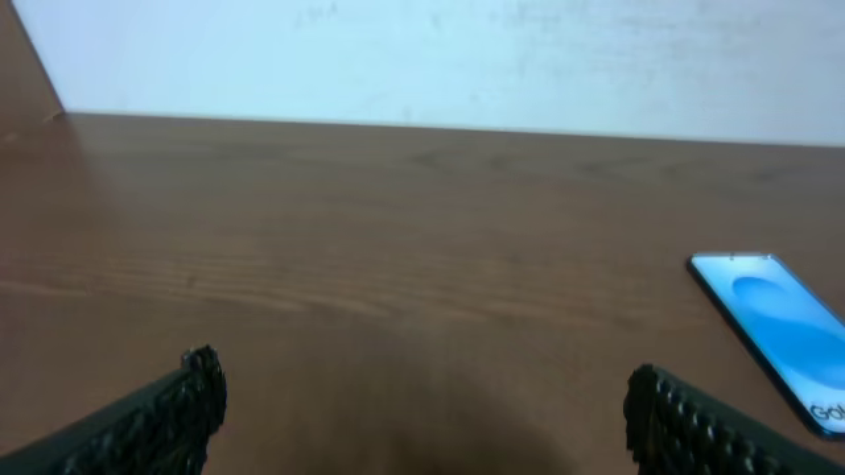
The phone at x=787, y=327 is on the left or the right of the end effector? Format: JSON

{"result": "right"}

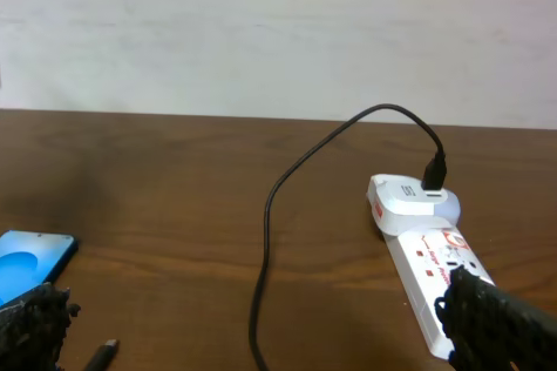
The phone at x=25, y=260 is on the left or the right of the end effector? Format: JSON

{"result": "left"}

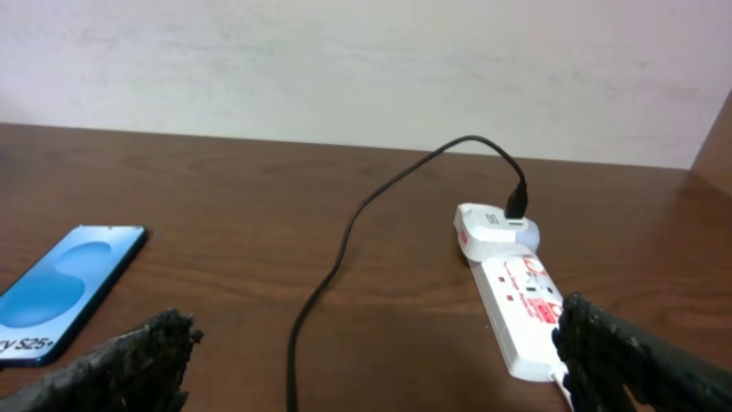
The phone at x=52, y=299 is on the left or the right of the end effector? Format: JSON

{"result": "left"}

